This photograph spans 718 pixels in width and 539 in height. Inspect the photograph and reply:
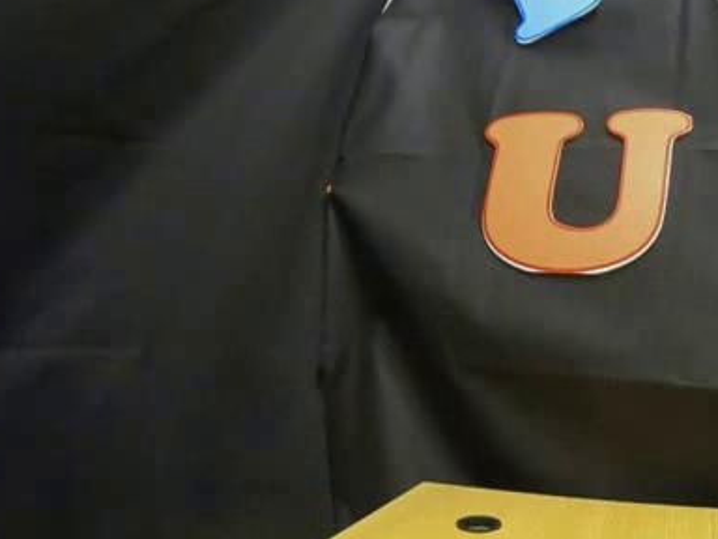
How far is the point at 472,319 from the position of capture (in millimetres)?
858

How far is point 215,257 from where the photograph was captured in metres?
0.903

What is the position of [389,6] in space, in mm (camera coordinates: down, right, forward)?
(-606, -12, 1138)

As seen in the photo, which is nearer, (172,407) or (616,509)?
(616,509)

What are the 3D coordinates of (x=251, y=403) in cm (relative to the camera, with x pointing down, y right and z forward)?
(21.4, -17.5, 90.6)

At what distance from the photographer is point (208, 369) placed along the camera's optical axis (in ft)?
2.871

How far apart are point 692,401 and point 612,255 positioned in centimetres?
25.5

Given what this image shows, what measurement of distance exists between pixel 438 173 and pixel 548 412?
1.531 feet

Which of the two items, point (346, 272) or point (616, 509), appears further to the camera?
point (346, 272)

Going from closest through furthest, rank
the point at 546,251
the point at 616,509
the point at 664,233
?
1. the point at 616,509
2. the point at 664,233
3. the point at 546,251

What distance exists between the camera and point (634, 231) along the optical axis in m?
0.760

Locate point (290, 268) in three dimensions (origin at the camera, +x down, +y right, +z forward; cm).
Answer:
(-0.6, -11.2, 97.8)

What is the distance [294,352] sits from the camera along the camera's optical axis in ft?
3.155

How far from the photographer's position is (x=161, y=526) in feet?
2.589

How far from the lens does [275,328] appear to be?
3.111ft

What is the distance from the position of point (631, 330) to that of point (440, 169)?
1.425 feet

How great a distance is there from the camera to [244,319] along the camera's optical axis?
91.9 centimetres

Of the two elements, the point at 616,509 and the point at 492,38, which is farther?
the point at 492,38

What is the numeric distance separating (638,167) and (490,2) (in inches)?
20.23

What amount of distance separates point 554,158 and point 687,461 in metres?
0.546

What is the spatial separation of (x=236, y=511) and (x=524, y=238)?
633mm

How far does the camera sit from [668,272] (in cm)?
71.2

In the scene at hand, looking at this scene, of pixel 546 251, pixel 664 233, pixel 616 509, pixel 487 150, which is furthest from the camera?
pixel 487 150
